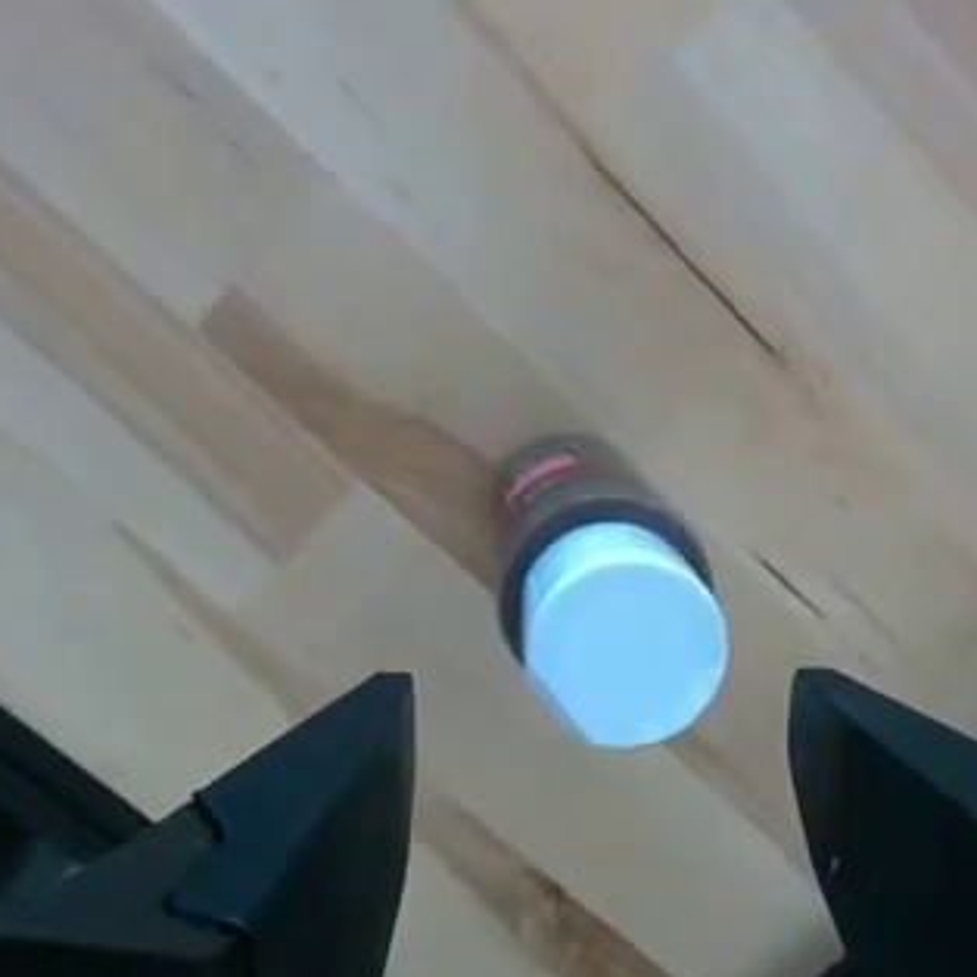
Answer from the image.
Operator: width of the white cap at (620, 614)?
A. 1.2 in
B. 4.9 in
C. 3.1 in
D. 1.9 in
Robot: A
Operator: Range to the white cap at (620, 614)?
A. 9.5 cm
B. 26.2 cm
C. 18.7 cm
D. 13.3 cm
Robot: D
